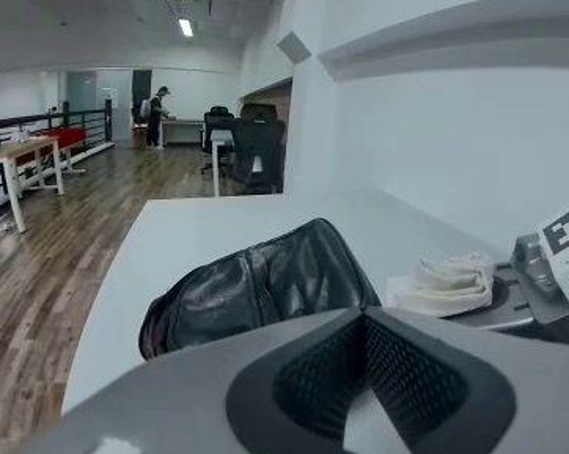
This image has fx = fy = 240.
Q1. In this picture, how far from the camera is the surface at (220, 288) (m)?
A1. Approx. 0.386 m.

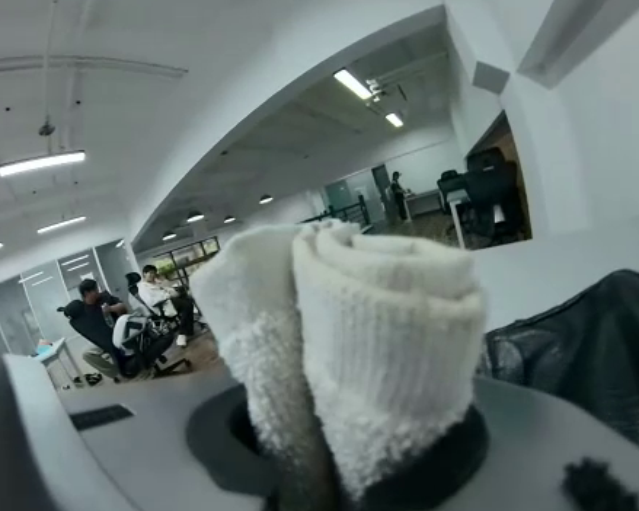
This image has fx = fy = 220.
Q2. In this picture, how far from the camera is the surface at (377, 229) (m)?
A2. Approx. 4.562 m.

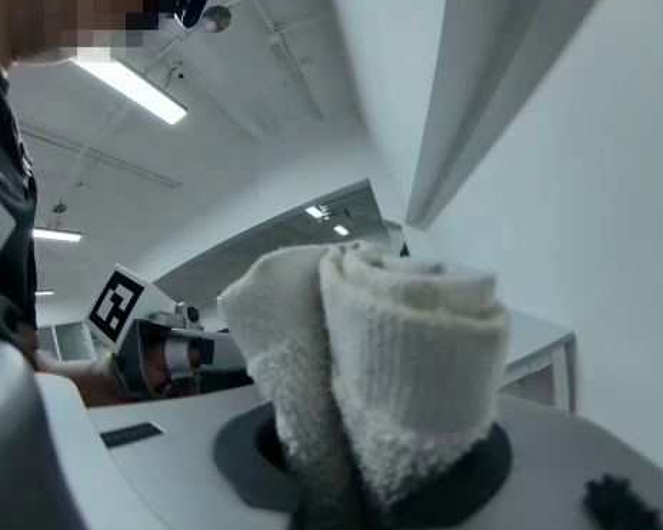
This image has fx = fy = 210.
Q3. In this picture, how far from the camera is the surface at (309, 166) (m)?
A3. Approx. 2.476 m.

